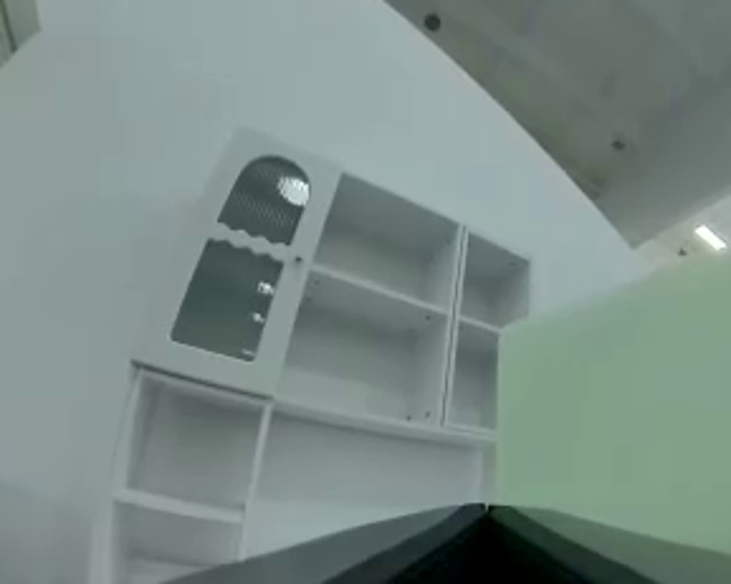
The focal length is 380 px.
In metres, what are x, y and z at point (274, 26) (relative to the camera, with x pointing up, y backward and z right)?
(1.159, -1.582, -0.460)

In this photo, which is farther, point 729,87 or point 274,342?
point 729,87

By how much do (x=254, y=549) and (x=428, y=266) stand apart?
0.99 metres

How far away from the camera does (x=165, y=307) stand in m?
0.80

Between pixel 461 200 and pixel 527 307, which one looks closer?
pixel 527 307

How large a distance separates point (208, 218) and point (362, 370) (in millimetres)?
580

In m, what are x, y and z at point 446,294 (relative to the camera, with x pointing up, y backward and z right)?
(-0.006, -1.075, 0.227)

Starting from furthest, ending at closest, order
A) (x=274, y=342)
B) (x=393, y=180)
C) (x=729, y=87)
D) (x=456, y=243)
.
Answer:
(x=729, y=87) → (x=393, y=180) → (x=456, y=243) → (x=274, y=342)

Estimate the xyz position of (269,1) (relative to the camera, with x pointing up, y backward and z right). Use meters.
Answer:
(1.354, -1.646, -0.528)

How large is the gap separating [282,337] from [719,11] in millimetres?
5102

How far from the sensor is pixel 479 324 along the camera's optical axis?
3.393ft

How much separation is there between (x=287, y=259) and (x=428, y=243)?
52.5 centimetres

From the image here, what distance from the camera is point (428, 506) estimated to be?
1.04m

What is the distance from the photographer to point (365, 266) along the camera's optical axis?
126.2 centimetres

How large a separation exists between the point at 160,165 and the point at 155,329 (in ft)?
2.12

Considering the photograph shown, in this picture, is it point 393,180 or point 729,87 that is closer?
point 393,180

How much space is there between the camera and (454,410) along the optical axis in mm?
1178

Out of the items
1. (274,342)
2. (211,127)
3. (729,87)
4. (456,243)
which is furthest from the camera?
(729,87)

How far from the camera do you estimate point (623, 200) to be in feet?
14.22

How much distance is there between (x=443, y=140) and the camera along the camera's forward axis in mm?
1662

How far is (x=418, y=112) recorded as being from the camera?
1677 millimetres

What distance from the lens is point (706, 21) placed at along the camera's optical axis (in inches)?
100.68

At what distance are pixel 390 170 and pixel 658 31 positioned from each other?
4.06 meters
